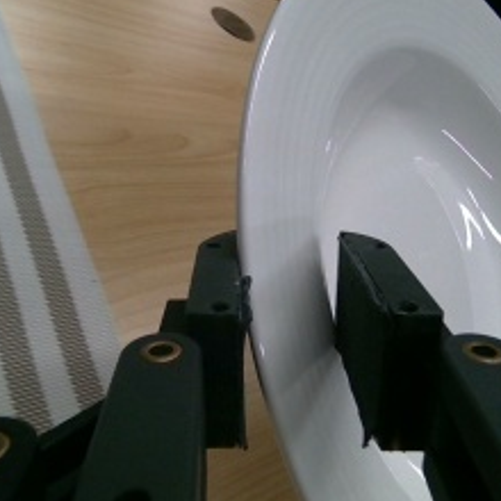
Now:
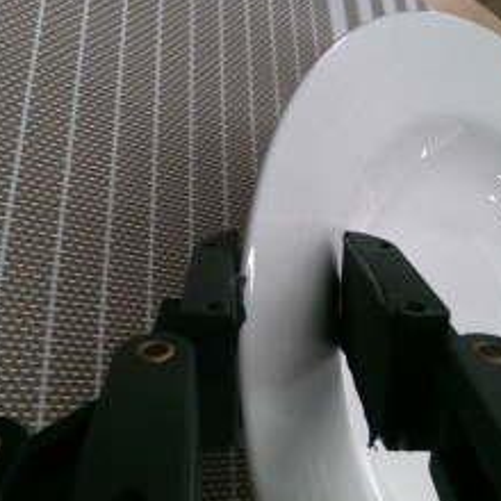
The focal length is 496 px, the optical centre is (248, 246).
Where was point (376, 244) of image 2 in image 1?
on the gripper
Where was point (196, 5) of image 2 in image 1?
out of view
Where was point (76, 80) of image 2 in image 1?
out of view
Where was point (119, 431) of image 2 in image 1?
on the gripper
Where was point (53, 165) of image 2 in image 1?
out of view
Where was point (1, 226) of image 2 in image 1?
out of view
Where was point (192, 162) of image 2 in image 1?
out of view
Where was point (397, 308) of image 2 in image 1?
on the gripper
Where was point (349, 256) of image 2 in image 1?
on the gripper
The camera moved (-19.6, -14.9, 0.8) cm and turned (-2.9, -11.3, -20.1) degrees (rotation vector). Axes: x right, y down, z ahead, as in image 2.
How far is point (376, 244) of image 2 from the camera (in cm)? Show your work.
Match in image 1: it moves with the camera, so can't triangulate
Estimated depth ≈ 9.3 cm
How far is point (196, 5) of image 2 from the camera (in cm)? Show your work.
Match in image 1: out of view, so can't triangulate
Estimated depth ≈ 18.7 cm
